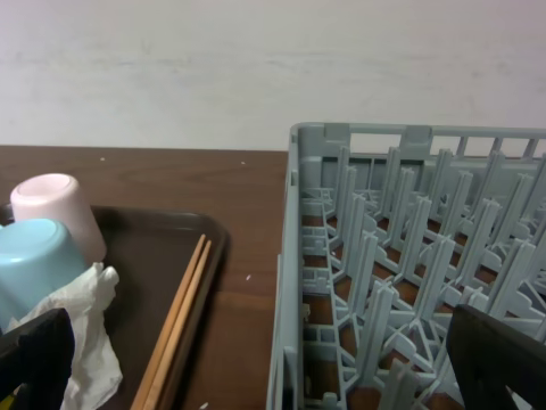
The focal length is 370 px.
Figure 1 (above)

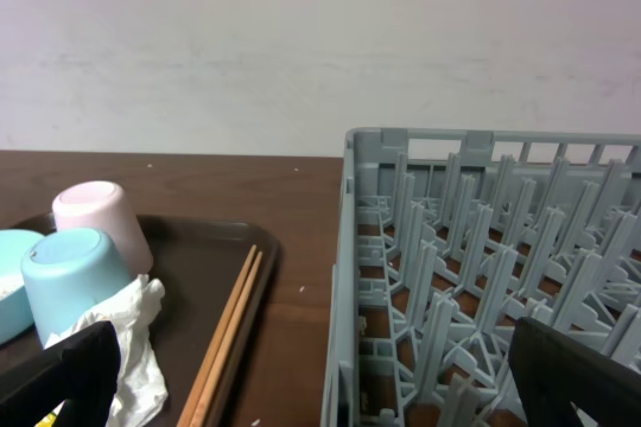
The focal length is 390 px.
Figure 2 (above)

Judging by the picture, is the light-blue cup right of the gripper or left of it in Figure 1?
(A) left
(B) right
A

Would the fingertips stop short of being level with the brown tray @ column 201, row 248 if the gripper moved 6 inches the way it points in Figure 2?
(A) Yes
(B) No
A

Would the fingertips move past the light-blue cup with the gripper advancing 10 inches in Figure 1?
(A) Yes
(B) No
A

